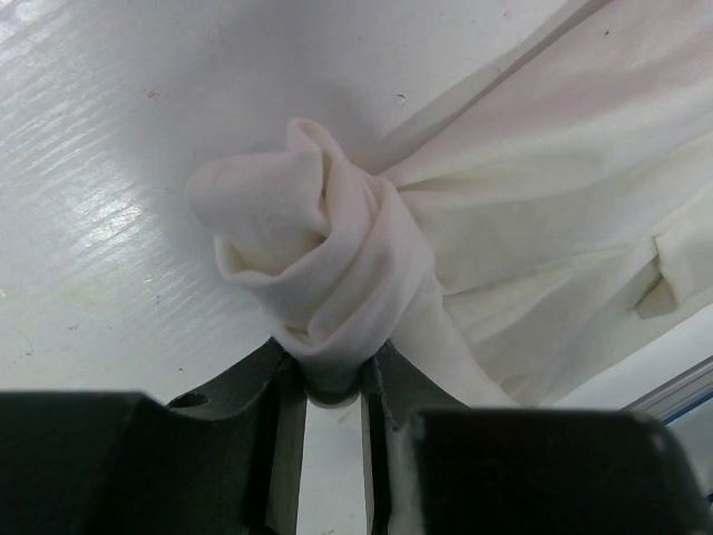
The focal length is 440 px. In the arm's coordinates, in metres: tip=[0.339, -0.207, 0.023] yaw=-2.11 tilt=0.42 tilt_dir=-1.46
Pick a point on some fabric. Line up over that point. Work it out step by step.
Fabric: at (550, 216)
Where the gripper would land: (326, 297)
Error right in the image: about 0.084 m
Error up in the image: about 0.023 m
Image right, in the arm's axes = (cos(yaw), sin(yaw)) = (cos(-2.11), sin(-2.11)) = (-0.513, -0.858)
Image up, in the arm's axes = (-sin(yaw), cos(yaw)) = (0.858, -0.513)
Move = error right * image right + error up * image up = 0.084 * (-0.513, -0.858) + 0.023 * (0.858, -0.513) = (-0.023, -0.084) m
New position = tip + move = (0.339, -0.207) + (-0.023, -0.084) = (0.316, -0.291) m
Distance to move = sqrt((-0.023)^2 + (-0.084)^2) = 0.087 m
Lined up before the move (within 0.02 m)? 0.087 >= 0.02, so no
